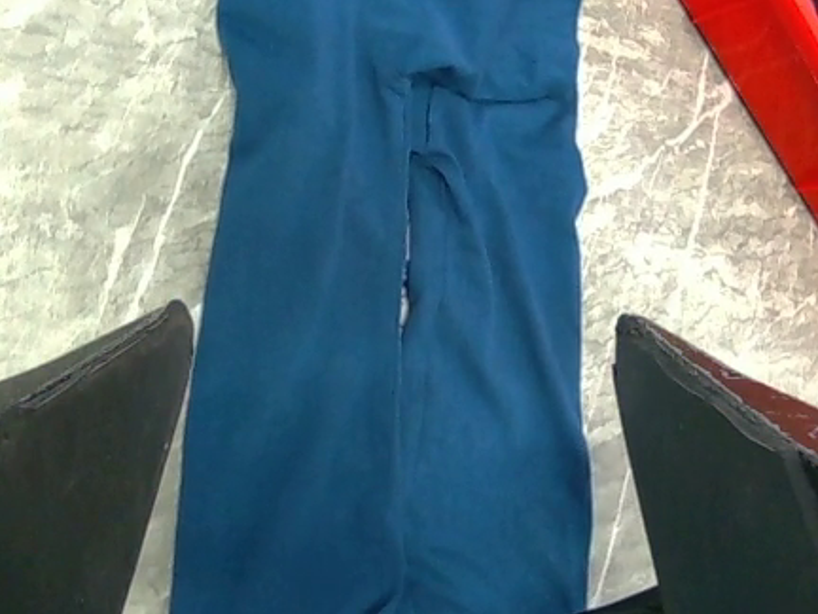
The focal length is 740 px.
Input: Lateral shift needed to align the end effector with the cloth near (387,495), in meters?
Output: left: 0.013
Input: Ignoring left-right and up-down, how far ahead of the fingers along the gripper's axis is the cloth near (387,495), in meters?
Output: 0.037
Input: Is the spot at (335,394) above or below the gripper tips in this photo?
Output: below
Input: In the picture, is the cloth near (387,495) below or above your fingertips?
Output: below
